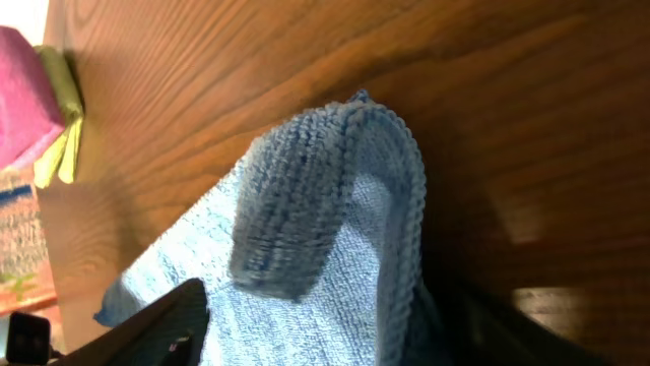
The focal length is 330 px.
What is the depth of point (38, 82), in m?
0.343
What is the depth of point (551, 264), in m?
0.079
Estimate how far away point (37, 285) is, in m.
0.888
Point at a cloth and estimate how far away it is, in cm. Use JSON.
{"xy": [30, 116], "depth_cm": 34.3}
